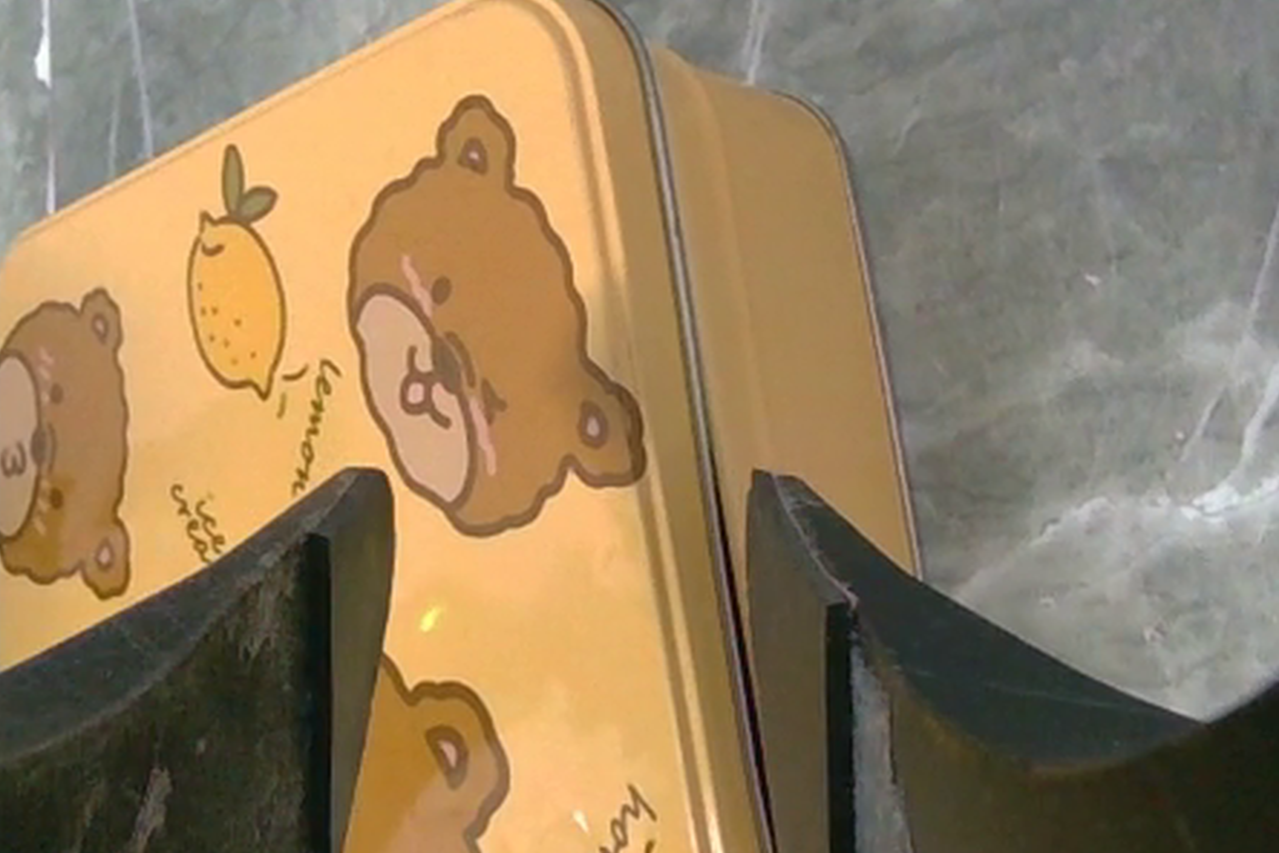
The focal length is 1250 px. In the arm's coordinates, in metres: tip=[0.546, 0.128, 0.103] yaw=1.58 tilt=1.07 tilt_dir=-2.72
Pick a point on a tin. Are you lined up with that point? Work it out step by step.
Tin: pixel (479, 278)
Where the gripper would land if lowered vertically: (649, 493)
Error right in the image ≈ -0.030 m
Error up in the image ≈ 0.030 m
Image right, in the arm's axes = (cos(yaw), sin(yaw)) = (cos(1.58), sin(1.58)) = (-0.009, 1.000)
Image up, in the arm's axes = (-sin(yaw), cos(yaw)) = (-1.000, -0.009)
Move = error right × image right + error up × image up = -0.030 × (-0.009, 1.000) + 0.030 × (-1.000, -0.009) = (-0.030, -0.030) m
Goal = tip + move = (0.546, 0.128) + (-0.030, -0.030) = (0.516, 0.098) m
Distance to move = √((-0.030)² + (-0.030)²) = 0.042 m
Lined up (within 0.02 m)? 0.042 ≥ 0.02, so no
